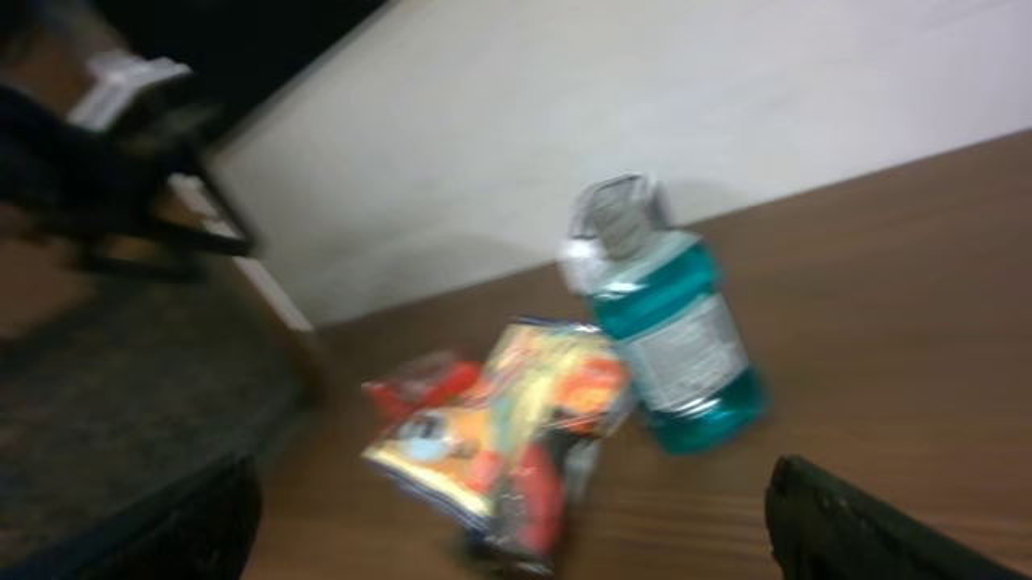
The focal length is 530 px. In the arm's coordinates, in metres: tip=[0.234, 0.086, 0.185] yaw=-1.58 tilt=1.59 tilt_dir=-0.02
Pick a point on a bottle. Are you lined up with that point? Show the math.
Bottle: at (657, 300)
Spot straight below the gripper: below the picture
Gap right in the picture ~ 0.046 m
Gap up in the picture ~ 0.191 m
Picture right, in the arm's axes = (cos(yaw), sin(yaw)) = (cos(-1.58), sin(-1.58)) = (-0.009, -1.000)
Picture up, in the arm's axes = (-sin(yaw), cos(yaw)) = (1.000, -0.009)
Move = gap right * picture right + gap up * picture up = 0.046 * (-0.009, -1.000) + 0.191 * (1.000, -0.009) = (0.191, -0.048) m
New position = tip + move = (0.234, 0.086) + (0.191, -0.048) = (0.425, 0.038) m
Length of the move = sqrt(0.191**2 + (-0.048)**2) = 0.197 m
Lined up (within 0.02 m)? 0.197 >= 0.02, so no
